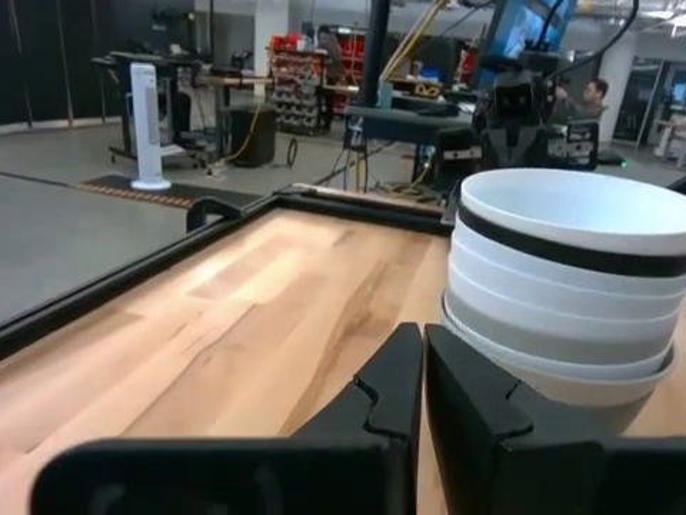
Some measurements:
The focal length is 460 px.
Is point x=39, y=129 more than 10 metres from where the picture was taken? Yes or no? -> no
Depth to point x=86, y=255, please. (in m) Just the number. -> 2.29
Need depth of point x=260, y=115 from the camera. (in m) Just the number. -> 3.64
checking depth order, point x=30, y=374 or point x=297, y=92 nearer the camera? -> point x=30, y=374
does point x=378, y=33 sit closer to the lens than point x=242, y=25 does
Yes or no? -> yes
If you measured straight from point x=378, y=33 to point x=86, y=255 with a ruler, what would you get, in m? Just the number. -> 1.86
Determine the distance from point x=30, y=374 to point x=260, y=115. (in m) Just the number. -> 3.52
